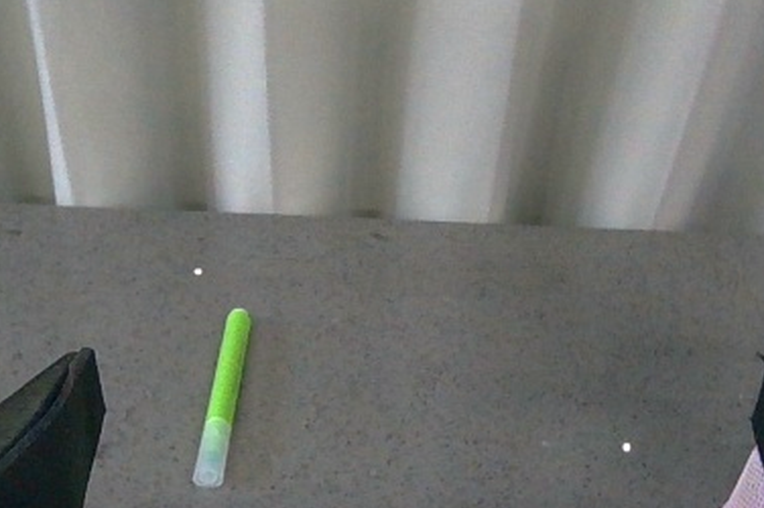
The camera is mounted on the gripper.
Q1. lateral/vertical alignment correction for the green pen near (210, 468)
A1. 8.1 cm left; 26.4 cm down.

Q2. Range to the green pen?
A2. 43.3 cm.

